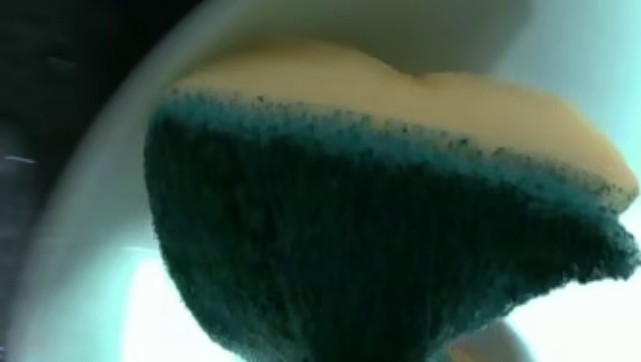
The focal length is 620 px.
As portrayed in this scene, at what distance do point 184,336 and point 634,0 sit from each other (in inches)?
4.09

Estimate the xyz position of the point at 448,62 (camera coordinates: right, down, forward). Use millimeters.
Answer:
(23, -22, 112)

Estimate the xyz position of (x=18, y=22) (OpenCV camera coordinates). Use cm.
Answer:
(-4.8, -2.5, 10.1)

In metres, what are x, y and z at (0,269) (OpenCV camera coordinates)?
(-0.057, 0.016, 0.114)

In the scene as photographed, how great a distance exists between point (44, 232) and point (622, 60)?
0.110m

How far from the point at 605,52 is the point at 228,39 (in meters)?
0.068

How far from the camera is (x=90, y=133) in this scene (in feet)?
0.355

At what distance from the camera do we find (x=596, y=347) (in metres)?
0.130

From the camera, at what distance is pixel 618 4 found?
10.8cm

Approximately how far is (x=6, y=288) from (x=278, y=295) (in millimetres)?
59

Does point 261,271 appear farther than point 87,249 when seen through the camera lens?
No

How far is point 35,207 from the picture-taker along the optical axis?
111 millimetres

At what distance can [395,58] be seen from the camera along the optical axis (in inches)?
4.36

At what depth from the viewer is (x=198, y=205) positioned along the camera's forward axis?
0.298 feet

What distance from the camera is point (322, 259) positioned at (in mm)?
81

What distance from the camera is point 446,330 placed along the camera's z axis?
0.265 ft

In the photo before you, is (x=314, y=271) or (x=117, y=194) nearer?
(x=314, y=271)

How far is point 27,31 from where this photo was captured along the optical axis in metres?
0.102

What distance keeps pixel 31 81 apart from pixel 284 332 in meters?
0.059

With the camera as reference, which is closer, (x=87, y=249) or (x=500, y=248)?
(x=500, y=248)
